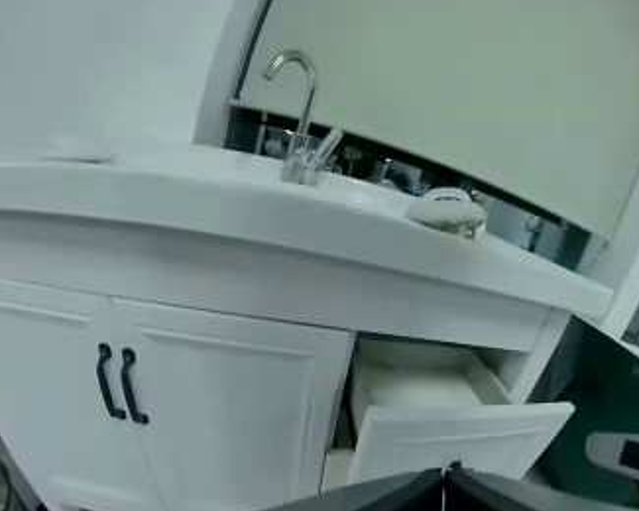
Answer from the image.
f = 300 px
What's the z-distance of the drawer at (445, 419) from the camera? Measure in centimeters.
24.8
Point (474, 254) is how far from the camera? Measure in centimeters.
29.3
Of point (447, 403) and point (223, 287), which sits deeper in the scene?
point (447, 403)
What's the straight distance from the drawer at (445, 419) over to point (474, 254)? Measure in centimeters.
18.2
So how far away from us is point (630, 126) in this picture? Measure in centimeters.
82.0
